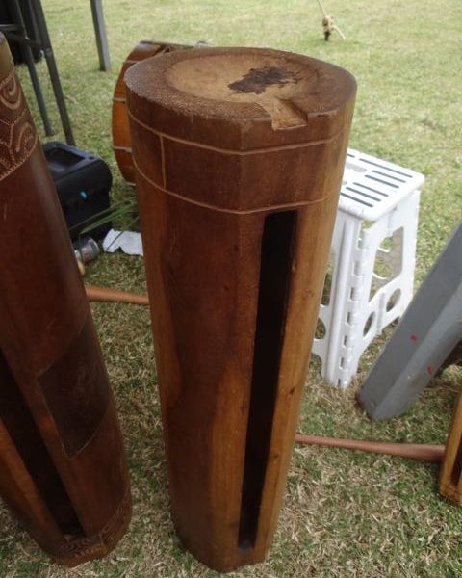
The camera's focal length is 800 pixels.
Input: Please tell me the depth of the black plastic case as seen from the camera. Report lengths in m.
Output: Around 2.02 m.
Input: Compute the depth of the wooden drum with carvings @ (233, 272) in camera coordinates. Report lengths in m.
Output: Around 1.02 m.
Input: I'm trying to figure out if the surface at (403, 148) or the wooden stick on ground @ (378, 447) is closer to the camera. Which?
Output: The wooden stick on ground @ (378, 447).
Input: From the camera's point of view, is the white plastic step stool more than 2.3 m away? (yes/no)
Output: No.
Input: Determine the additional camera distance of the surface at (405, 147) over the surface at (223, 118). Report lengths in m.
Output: Around 1.77 m.
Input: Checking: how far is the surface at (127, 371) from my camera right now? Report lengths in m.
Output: Around 1.75 m.
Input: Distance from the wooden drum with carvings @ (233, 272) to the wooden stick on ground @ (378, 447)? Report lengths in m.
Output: Around 0.71 m.
